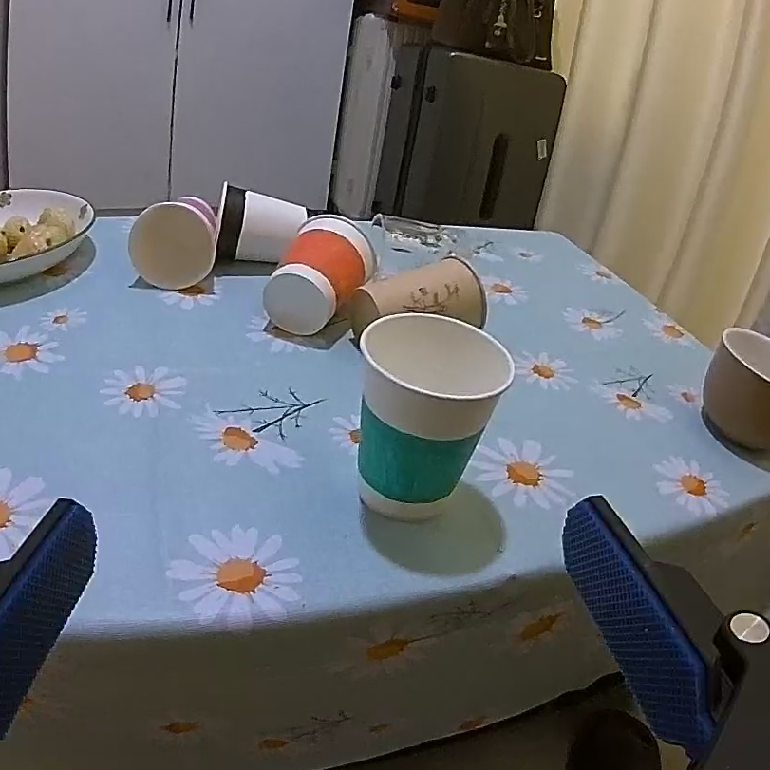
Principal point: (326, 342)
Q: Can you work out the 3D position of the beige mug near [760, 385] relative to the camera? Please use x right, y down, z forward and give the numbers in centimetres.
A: (31.9, 3.2, 35.3)
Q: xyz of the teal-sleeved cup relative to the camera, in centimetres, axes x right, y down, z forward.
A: (3.5, 5.5, 27.5)
